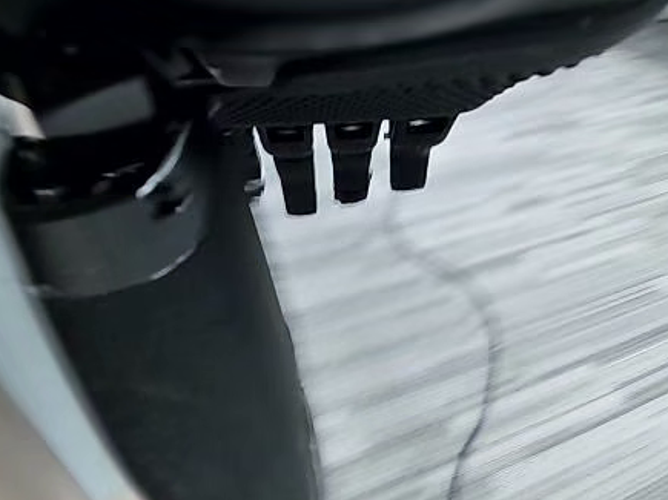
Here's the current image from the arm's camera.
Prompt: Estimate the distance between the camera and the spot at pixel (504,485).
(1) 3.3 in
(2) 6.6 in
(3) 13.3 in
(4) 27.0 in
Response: 4

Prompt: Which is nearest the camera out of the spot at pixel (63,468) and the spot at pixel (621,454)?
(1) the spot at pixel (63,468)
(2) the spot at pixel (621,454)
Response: 1

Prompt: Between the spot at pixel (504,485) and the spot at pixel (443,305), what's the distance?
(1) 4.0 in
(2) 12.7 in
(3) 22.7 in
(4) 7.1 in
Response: 2

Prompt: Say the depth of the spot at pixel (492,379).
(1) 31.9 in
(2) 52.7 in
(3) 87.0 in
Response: 1

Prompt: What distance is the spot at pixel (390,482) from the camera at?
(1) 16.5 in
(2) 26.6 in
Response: 2

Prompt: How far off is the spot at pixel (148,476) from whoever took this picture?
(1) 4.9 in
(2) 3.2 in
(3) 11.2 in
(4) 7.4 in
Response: 2

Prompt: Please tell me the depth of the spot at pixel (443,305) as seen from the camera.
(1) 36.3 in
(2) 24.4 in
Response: 1

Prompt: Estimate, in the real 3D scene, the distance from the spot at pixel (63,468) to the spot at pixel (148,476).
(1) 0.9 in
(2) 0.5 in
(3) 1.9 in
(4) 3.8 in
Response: 4

